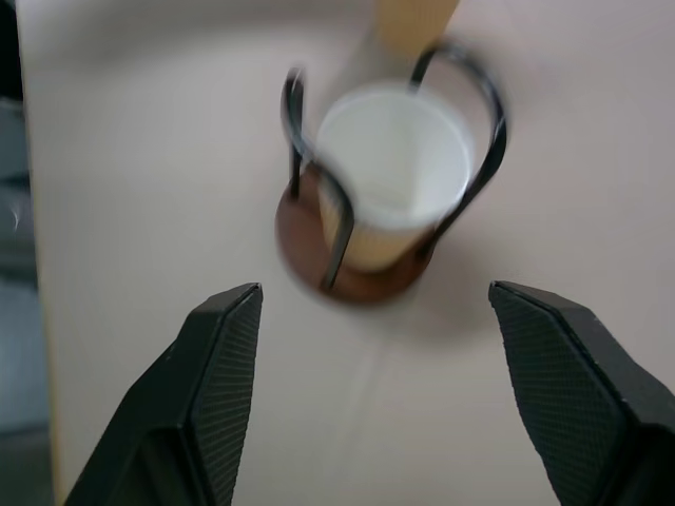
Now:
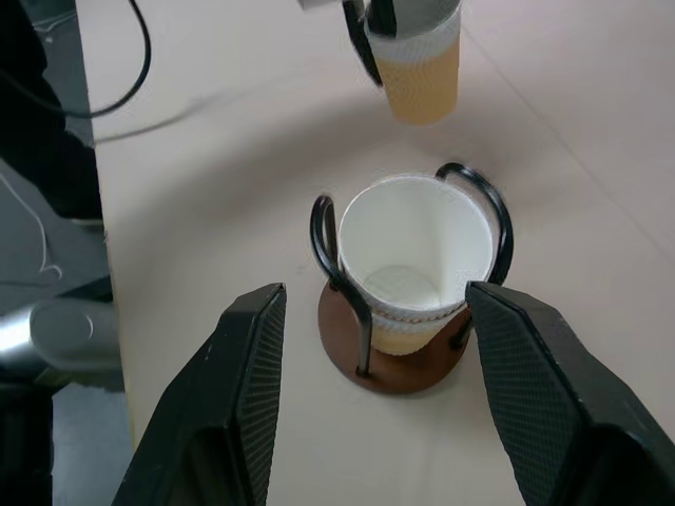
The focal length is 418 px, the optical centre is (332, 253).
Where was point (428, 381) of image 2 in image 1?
[389, 292]
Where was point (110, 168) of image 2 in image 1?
[36, 27]
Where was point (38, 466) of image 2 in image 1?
out of view
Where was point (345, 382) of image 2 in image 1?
[302, 288]
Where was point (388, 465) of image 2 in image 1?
[340, 373]
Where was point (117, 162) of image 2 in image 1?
[46, 21]
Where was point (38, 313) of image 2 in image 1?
out of view
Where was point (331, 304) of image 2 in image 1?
[293, 206]
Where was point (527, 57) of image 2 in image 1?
out of view
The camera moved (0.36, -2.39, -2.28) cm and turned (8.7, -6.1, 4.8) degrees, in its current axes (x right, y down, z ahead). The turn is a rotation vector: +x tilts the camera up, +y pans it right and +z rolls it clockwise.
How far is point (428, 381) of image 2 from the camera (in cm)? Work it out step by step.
Same point in image 1: (389, 292)
Lens distortion: small
Corrected for the turn = (389, 292) rotated by (-8.7, 6.1, -4.8) degrees = (443, 352)
Disparity in y = 352 - 381 = -29 px
Pixels from centre = 352 - 253 = 99 px
Depth = (focal length * move down - pixels from centre * move ahead) / disparity = (418 * (-2.39) - 99 * (-2.28)) / (-29) = (-999.02 - (-225.72)) / (-29) = -773.3 / (-29) = 26.7 cm
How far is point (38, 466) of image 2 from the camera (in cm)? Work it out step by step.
Same point in image 1: out of view, so can't triangulate
Estimated depth: about 34.4 cm
